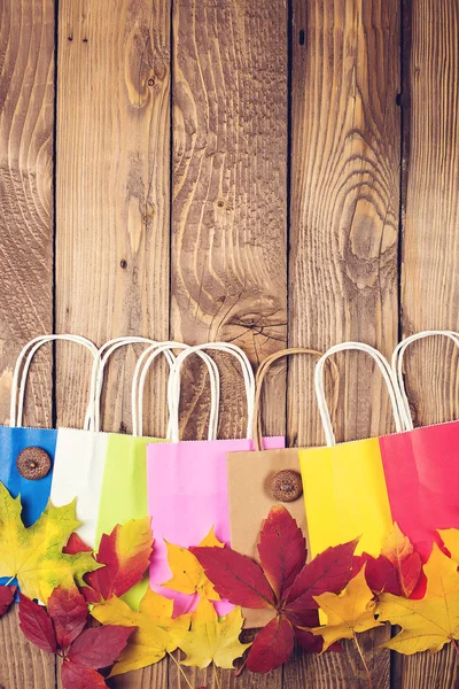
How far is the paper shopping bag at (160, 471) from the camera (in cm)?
75.3
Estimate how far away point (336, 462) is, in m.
0.746
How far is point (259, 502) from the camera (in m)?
0.747
